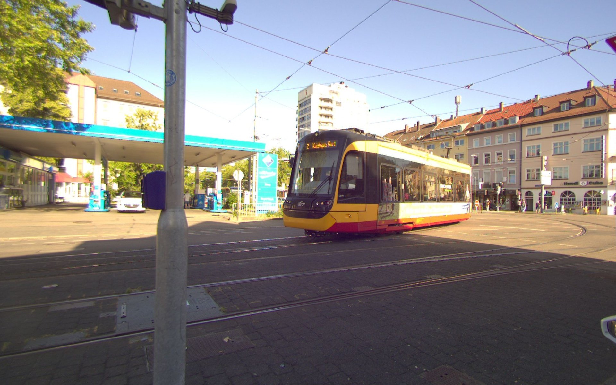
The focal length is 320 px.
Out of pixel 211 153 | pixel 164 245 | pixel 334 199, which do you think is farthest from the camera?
pixel 211 153

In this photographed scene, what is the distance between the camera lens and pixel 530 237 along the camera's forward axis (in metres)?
11.0

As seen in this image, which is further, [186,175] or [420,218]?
[186,175]

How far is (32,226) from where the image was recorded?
12.8m

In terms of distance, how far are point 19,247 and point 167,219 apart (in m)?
8.78

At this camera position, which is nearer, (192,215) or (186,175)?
(192,215)

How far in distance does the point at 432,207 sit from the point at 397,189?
3.62 meters

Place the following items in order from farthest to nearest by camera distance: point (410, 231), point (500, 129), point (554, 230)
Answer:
point (500, 129)
point (554, 230)
point (410, 231)

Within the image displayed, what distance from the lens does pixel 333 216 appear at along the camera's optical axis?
30.3 feet

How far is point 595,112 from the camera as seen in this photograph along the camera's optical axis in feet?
151

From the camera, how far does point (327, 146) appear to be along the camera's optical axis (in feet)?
33.8

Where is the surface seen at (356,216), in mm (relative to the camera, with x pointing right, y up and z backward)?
(1407, -626, -9669)

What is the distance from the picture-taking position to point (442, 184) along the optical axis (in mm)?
15017

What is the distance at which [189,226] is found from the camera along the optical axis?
46.2 feet

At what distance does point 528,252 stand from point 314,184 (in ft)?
19.9

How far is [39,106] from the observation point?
42790mm

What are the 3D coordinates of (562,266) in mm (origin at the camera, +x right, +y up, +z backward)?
(5065, -1387, -6334)

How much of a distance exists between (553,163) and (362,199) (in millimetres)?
55273

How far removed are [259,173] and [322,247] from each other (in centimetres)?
1213

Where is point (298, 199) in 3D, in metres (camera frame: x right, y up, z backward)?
(-0.40, -0.14, -10.25)

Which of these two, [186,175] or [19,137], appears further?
[186,175]

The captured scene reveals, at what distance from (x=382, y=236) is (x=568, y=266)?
5.08m

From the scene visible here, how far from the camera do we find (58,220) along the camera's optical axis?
1470cm
